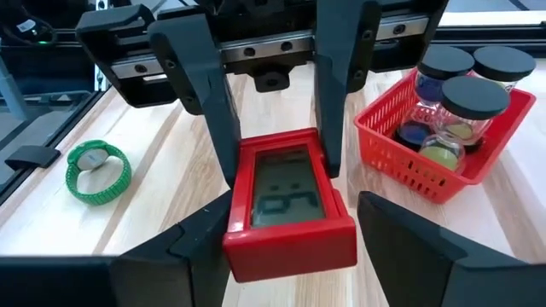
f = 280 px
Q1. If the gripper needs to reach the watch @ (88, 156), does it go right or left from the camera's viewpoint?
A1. left

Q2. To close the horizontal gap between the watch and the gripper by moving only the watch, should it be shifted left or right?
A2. right

